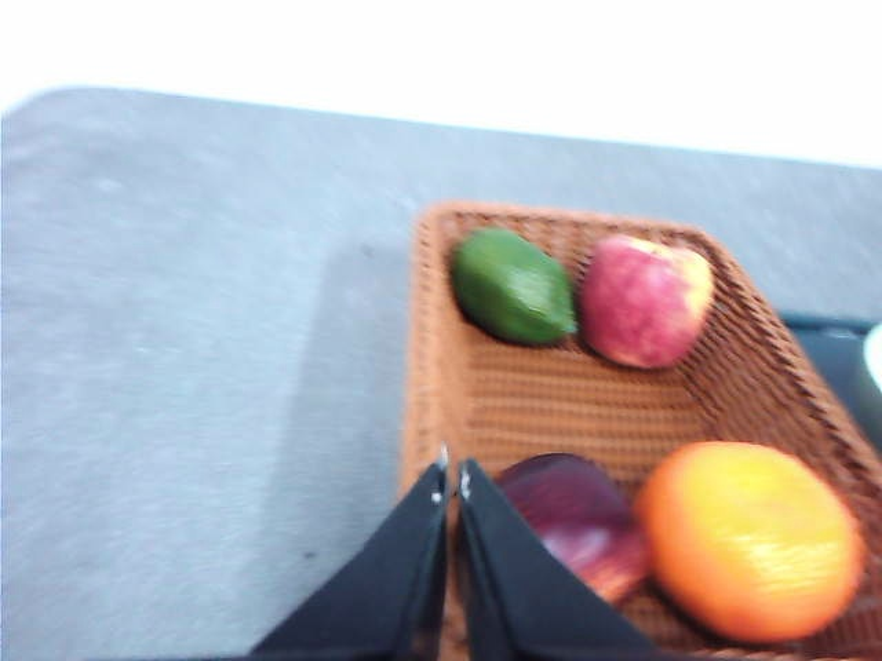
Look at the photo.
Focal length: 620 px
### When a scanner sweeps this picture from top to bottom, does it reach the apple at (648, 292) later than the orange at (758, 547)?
No

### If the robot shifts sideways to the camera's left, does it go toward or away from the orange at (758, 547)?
Away from

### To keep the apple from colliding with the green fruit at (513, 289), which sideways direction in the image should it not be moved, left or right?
Left

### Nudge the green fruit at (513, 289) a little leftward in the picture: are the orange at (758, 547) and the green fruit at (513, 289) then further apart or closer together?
Further apart

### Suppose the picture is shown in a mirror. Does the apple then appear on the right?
No

